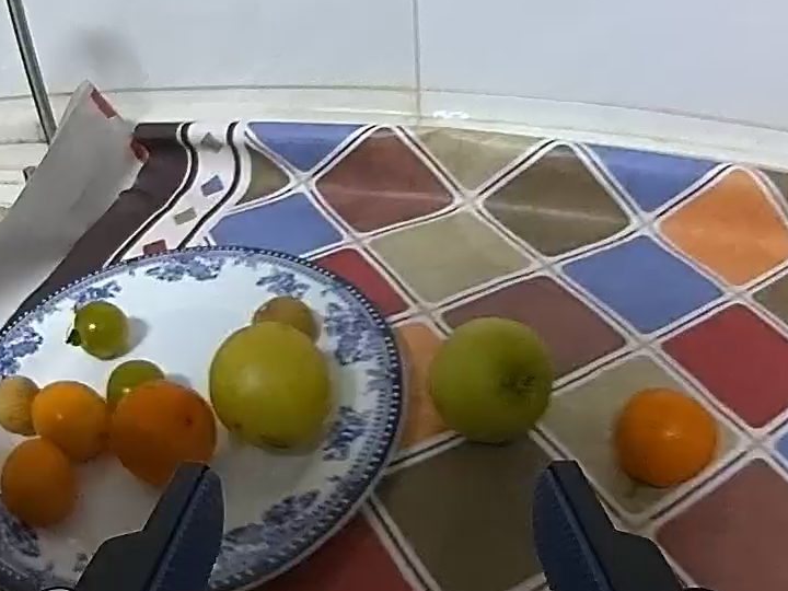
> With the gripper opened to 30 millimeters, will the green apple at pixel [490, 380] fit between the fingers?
No
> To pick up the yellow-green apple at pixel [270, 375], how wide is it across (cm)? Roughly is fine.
About 5 centimeters, judging by the image.
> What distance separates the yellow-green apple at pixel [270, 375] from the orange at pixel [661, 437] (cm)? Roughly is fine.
It's about 15 centimeters.
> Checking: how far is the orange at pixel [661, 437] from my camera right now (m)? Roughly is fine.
I'd say 0.23 meters.
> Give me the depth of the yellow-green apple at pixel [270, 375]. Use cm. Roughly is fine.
Looks like 25 centimeters.
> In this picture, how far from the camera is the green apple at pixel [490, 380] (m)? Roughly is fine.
0.25 meters or so.
